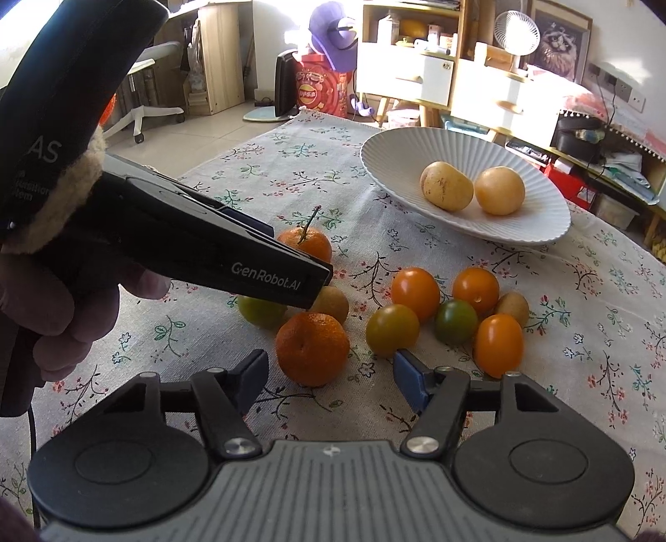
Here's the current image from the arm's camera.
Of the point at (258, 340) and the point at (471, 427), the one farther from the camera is the point at (258, 340).
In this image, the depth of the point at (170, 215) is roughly 77 millimeters.
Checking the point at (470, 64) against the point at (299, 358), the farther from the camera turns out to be the point at (470, 64).
